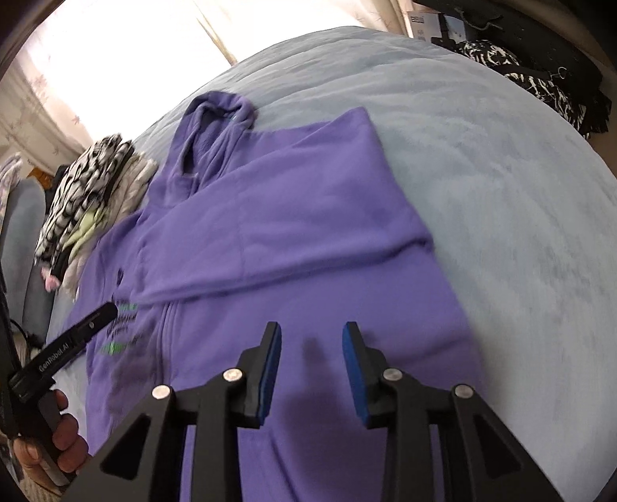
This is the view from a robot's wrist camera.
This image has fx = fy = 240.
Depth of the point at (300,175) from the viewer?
Its depth is about 0.224 m.
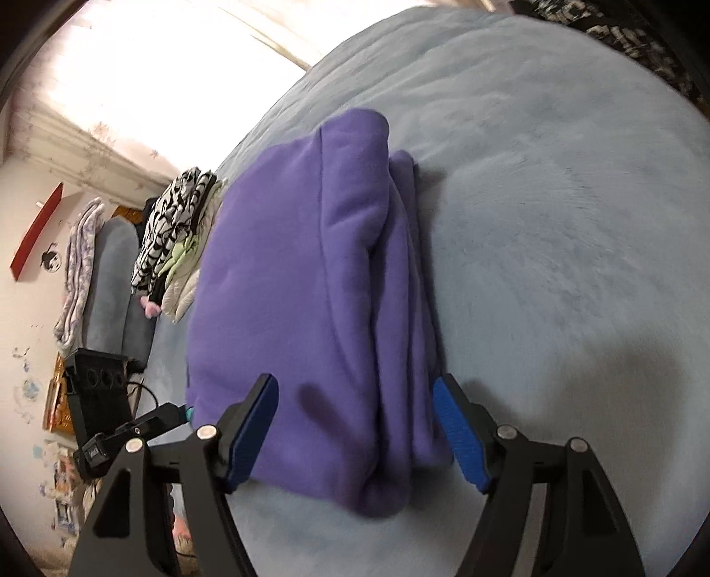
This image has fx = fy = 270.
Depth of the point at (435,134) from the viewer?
Its depth is about 0.208 m.
